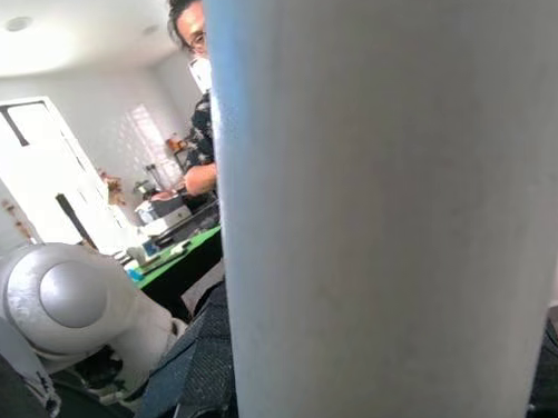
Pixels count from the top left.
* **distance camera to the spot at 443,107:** 0.04 meters.
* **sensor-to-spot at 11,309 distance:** 0.25 meters.
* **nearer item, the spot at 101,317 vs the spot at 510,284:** The spot at 510,284.
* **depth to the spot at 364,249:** 0.05 meters.
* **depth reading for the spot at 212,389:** 0.06 meters.
